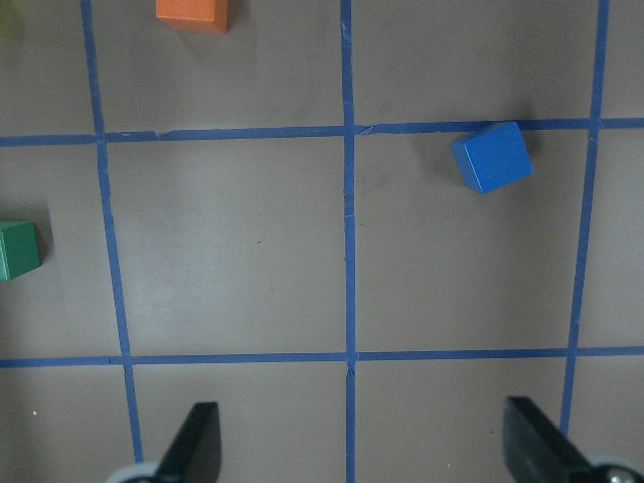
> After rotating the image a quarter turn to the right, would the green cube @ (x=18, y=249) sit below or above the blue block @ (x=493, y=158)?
above
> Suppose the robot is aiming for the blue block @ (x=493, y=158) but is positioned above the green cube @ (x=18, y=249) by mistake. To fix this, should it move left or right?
right
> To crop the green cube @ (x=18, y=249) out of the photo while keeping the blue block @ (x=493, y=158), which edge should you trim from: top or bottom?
bottom
